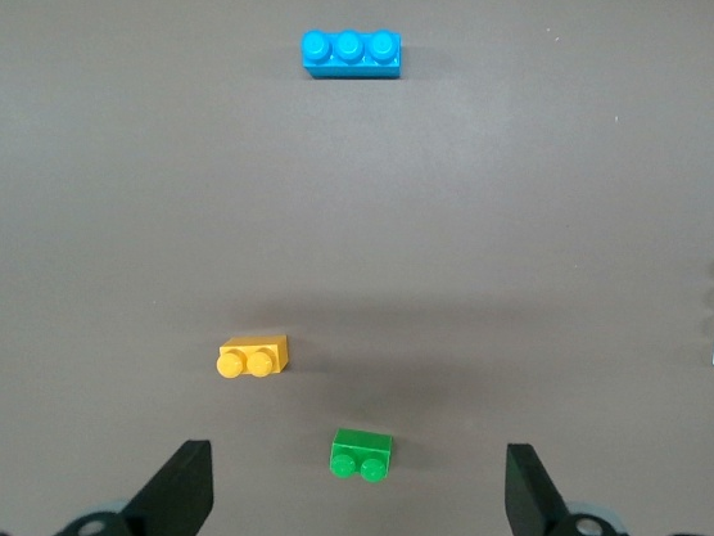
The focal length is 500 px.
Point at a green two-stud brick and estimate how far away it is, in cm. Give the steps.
Location: (364, 453)
Edges: (332, 451), (389, 460)
Span in the image = √((389 − 332)² + (460 − 451)²) = 58 px
Physical span ≈ 6.2 cm
Distance from the camera = focal length × physical span ÷ span in the image = 500 × 6.2 ÷ 58 = 53.4 cm
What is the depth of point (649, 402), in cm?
55.2
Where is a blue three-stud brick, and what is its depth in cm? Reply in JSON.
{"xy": [351, 52], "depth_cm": 46.2}
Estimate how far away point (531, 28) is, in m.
0.503
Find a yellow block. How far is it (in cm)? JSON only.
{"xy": [253, 357], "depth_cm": 50.3}
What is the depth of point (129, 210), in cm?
54.1
